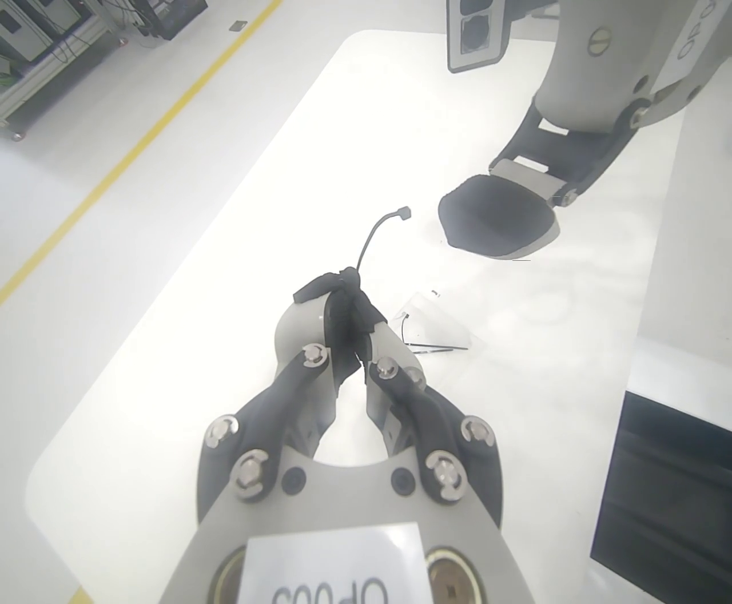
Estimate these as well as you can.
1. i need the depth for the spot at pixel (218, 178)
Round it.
about 147 cm
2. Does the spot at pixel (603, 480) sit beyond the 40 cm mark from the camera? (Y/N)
N
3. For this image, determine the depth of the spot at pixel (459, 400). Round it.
about 29 cm
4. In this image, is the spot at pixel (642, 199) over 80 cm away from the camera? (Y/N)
N
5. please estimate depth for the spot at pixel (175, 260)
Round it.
about 134 cm
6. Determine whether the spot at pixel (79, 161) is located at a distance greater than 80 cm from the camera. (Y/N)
Y
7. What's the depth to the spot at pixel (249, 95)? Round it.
about 168 cm
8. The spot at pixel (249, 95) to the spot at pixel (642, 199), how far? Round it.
about 211 cm
